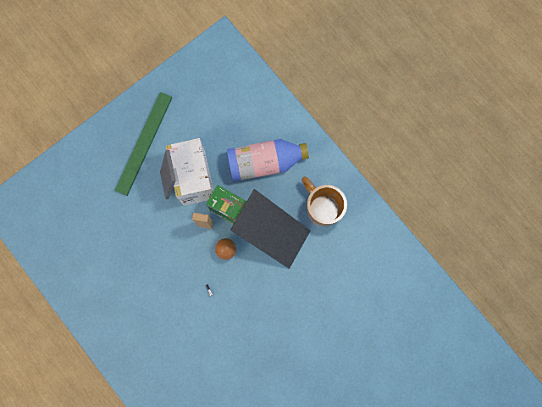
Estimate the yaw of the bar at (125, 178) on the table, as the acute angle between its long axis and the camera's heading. 22°
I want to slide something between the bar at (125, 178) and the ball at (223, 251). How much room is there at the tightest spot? 19.6 cm
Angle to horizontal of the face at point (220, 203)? 0°
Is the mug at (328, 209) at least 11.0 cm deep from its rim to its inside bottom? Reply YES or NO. NO
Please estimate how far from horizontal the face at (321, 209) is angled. 0°
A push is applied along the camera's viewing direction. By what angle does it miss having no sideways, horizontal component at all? 10°
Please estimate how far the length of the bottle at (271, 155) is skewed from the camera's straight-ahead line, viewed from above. 78°
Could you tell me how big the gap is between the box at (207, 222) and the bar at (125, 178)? 14.6 cm
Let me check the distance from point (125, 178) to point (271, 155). 28.4 cm
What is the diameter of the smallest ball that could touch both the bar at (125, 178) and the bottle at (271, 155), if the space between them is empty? 14.6 cm
